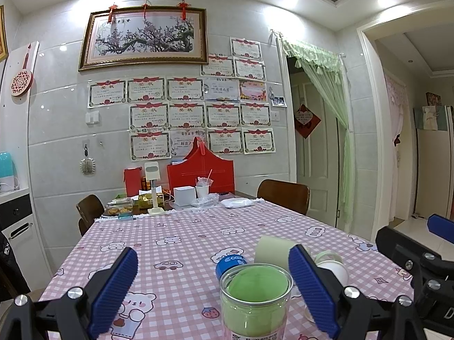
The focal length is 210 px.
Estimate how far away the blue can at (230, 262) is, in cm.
37.9
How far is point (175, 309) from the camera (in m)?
0.32
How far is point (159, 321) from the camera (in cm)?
29.1
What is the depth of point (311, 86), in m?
2.14
